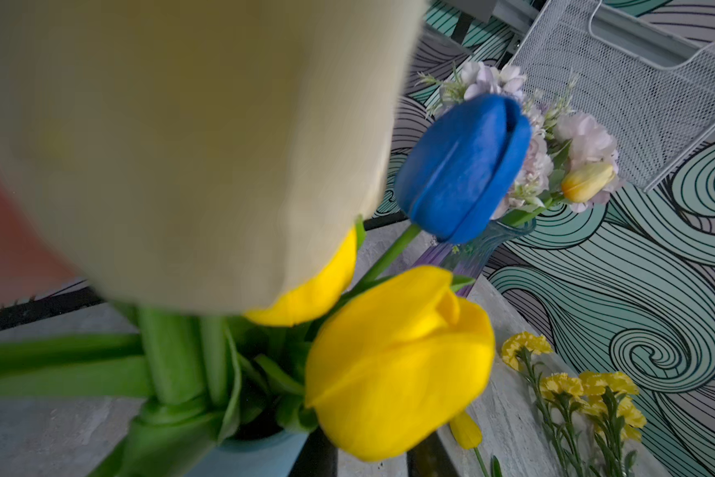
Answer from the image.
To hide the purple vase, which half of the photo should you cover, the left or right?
right
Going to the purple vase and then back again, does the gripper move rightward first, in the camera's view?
yes
